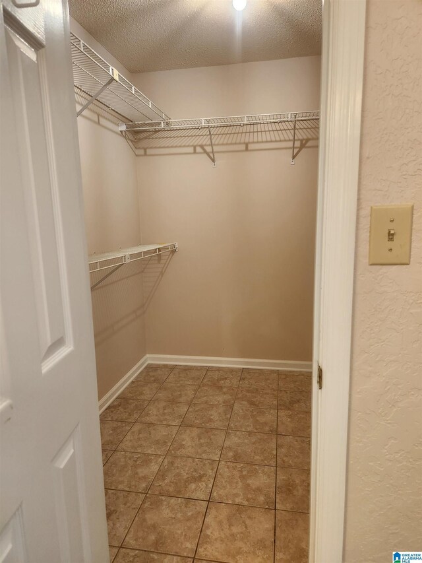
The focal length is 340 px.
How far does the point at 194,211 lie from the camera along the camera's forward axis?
297 cm

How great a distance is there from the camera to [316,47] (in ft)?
8.12

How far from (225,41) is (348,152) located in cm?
225

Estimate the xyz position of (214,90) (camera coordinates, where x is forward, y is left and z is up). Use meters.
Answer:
(2.79, -0.03, 1.56)

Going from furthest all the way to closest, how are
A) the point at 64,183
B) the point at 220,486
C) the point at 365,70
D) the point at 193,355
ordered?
the point at 193,355
the point at 220,486
the point at 64,183
the point at 365,70

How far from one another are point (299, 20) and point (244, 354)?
99.0 inches

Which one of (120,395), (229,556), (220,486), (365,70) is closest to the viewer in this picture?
(365,70)

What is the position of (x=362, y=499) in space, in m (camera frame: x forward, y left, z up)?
(0.77, -0.34, -0.50)

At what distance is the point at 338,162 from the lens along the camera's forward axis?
663 mm

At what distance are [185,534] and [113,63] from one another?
2.99m

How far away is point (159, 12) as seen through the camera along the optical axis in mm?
1995

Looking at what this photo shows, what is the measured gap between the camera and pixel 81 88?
210cm

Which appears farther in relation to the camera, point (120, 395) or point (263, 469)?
point (120, 395)

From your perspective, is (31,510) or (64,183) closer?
(31,510)

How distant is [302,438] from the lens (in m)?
2.07

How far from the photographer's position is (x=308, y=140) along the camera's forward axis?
272 centimetres

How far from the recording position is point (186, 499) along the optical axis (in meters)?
1.65

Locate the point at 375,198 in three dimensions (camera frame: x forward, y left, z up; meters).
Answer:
(0.67, -0.33, 0.16)

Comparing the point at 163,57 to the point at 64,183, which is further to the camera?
the point at 163,57

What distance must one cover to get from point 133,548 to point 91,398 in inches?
34.9

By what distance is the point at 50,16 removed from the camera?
2.48 ft

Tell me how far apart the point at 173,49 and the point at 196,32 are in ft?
0.92

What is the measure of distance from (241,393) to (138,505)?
120cm
